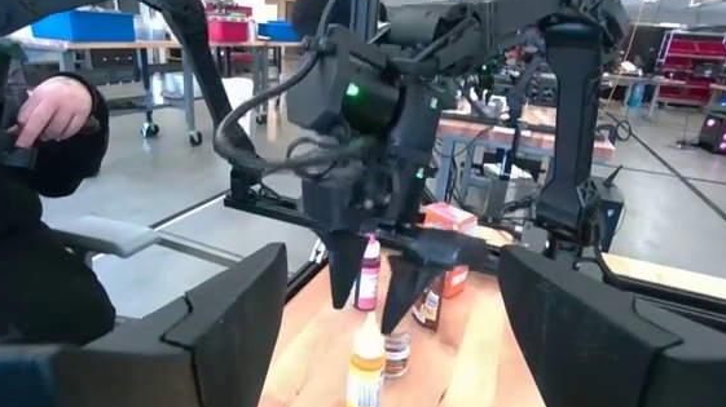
which farther point [223, 251] or point [171, 158]: point [171, 158]
distance camera to point [678, 66] (m): 5.180
camera-to-point [399, 353] distance (m): 0.460
distance from camera to point [383, 51] (m): 0.332
straight-line distance point [343, 51] to point [383, 51] (m): 0.050
estimated depth of point [343, 51] (m): 0.295
